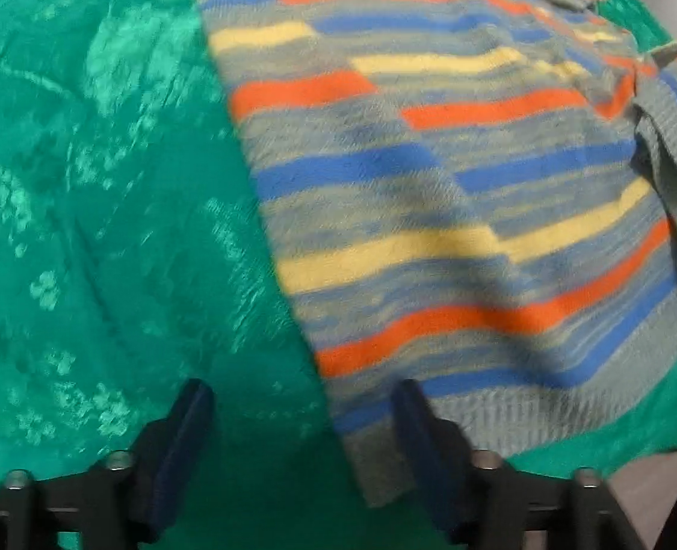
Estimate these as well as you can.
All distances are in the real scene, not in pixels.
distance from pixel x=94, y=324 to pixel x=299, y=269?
6.7 centimetres.

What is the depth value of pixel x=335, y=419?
10.1 centimetres.

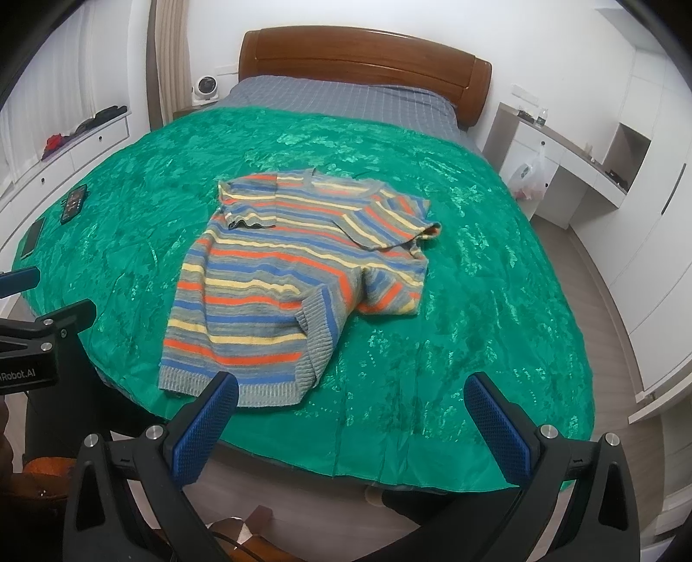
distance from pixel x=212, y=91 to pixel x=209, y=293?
237.2 centimetres.

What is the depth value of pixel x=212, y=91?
154.1 centimetres.

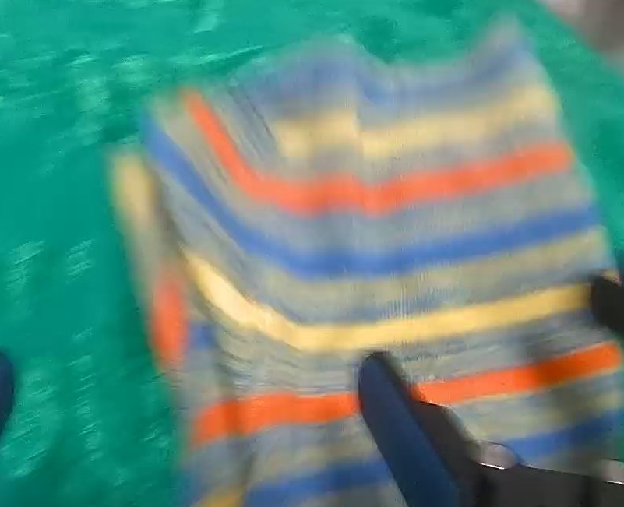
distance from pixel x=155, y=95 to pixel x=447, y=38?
32.2 centimetres.

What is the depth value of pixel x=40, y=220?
20.2 centimetres.

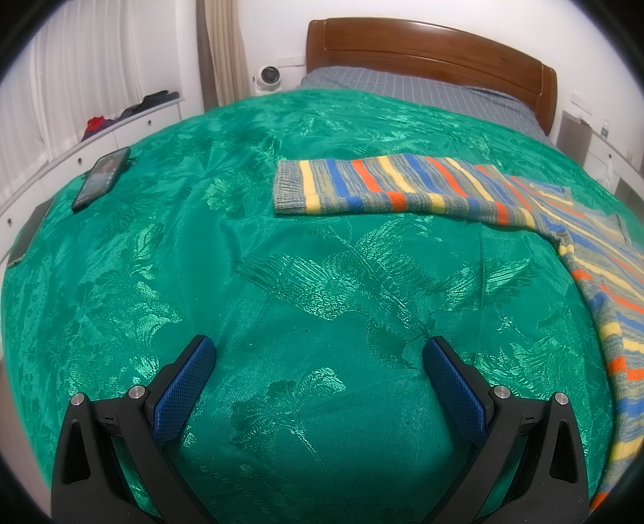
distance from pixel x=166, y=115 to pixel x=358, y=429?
217.4 centimetres.

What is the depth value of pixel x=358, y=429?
6.7 centimetres.

